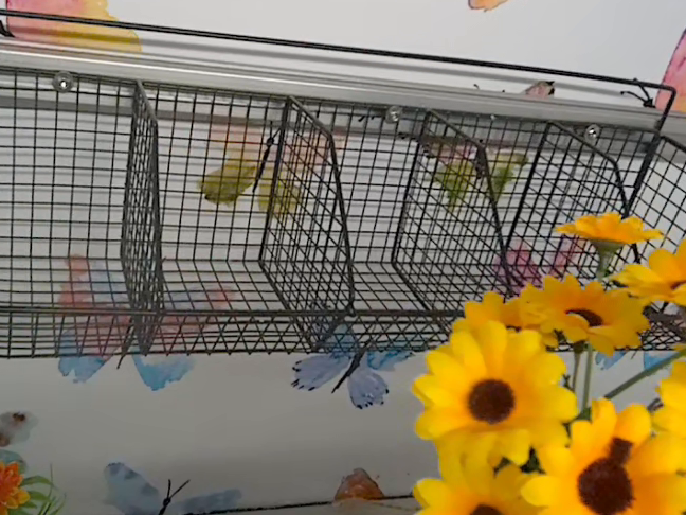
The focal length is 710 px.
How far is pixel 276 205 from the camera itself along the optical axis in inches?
22.40

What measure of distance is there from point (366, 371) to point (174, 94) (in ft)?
1.10

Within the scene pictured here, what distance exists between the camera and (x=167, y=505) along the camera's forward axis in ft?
2.26

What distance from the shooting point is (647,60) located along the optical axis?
2.127ft

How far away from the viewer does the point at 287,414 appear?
691mm

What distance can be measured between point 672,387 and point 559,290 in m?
0.07

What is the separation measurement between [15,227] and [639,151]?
0.53 metres

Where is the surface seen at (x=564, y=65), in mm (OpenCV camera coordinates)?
(181, -153, 618)

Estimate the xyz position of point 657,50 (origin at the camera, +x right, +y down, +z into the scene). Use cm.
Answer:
(26.5, -17.0, 64.7)

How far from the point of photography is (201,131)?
0.51 m

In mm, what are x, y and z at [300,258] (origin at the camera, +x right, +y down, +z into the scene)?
(-39, -1, 591)

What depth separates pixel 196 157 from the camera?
1.715 ft

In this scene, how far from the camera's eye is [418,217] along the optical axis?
24.59 inches

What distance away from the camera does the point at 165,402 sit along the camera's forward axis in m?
0.63

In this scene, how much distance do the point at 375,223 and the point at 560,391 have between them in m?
0.43

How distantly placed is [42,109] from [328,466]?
449 millimetres

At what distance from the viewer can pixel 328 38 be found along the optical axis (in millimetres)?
524

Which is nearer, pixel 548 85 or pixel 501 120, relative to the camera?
pixel 501 120

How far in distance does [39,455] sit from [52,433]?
0.02 metres
